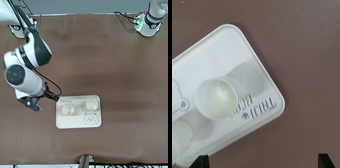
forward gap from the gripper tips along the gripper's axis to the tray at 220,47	0.237 metres
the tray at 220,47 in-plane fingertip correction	0.102 metres left and 0.124 metres up
